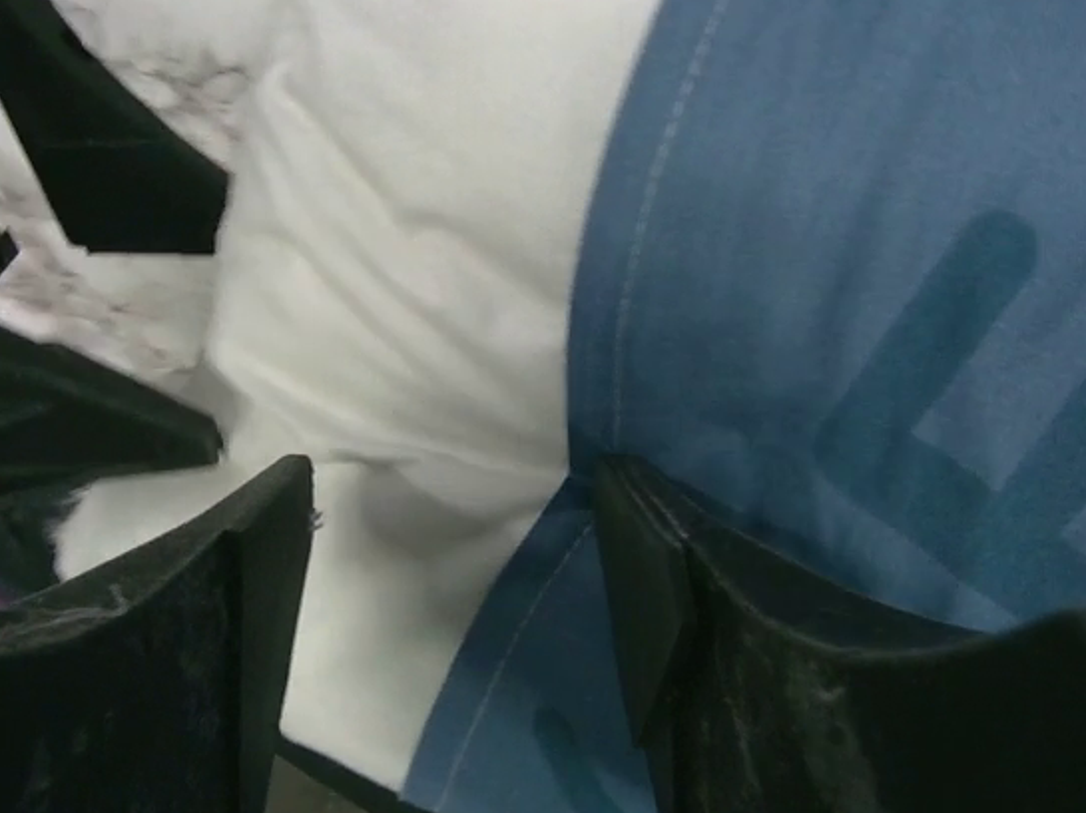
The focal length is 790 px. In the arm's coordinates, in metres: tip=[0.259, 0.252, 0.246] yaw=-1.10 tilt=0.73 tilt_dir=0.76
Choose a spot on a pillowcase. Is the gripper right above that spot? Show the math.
Pillowcase: pixel (847, 230)
Where the gripper would land: (466, 457)
Gap right in the picture ≈ 0.063 m
Gap up in the picture ≈ 0.045 m
Picture right, in the arm's axes = (cos(yaw), sin(yaw)) = (cos(-1.10), sin(-1.10)) = (0.454, -0.891)
Picture up, in the arm's axes = (-sin(yaw), cos(yaw)) = (0.891, 0.454)
Move = gap right · picture right + gap up · picture up = 0.063 · (0.454, -0.891) + 0.045 · (0.891, 0.454) = (0.069, -0.036) m
New position = tip + move = (0.259, 0.252) + (0.069, -0.036) = (0.328, 0.216) m
Distance to move = √(0.069² + (-0.036)²) = 0.078 m
Lined up (within 0.02 m)? 0.078 ≥ 0.02, so no
